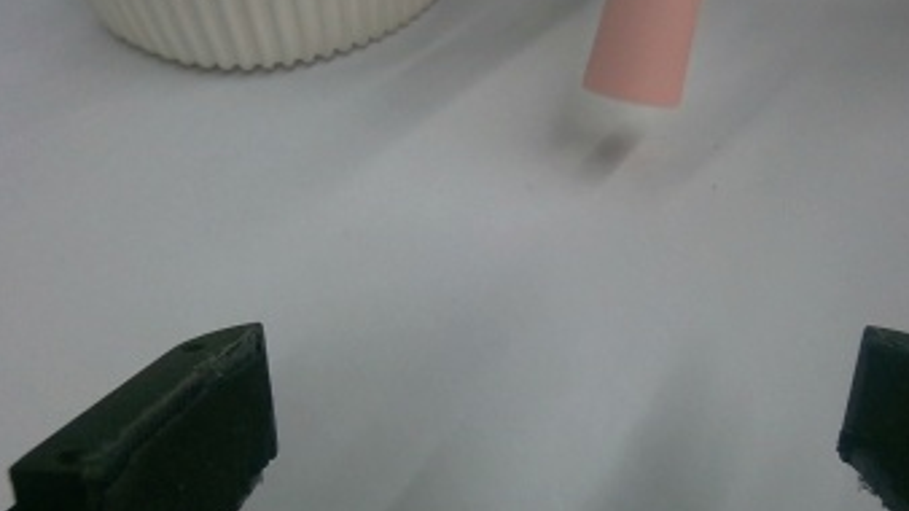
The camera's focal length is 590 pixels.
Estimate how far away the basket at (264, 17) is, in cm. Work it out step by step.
True size ≈ 10.3 cm
Edge pixels: (106, 26), (396, 26)
Size in pixels = 396 - 106 = 290 px
Distance from the camera = focal length · true size / size in pixels = 590 · 10.3 / 290 = 21.0 cm
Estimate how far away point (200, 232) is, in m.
0.168
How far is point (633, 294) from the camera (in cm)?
16.9
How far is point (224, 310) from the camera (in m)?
0.154
